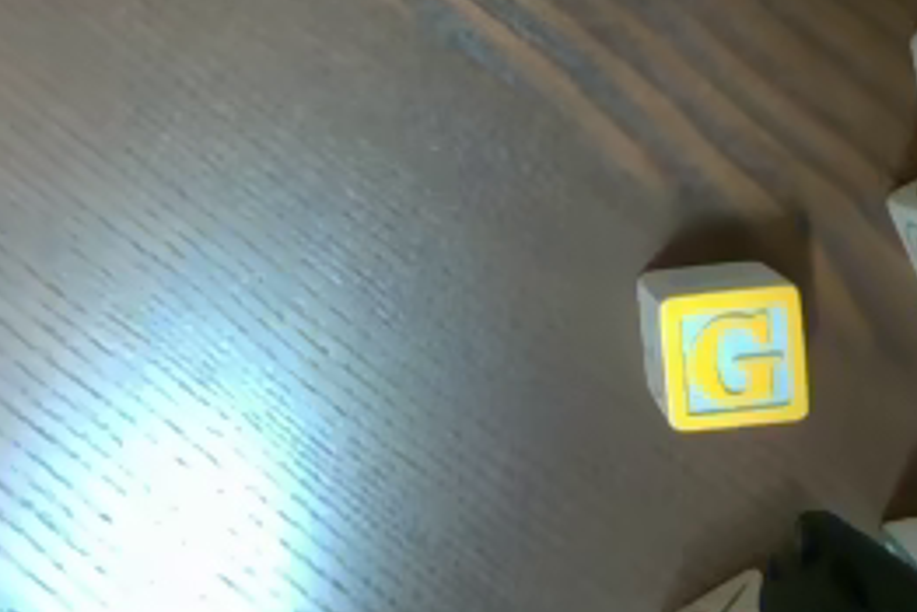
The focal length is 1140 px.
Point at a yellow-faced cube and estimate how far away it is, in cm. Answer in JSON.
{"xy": [722, 316], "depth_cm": 24.5}
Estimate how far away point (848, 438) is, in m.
0.275
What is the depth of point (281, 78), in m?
0.278
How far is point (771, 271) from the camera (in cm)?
25.6
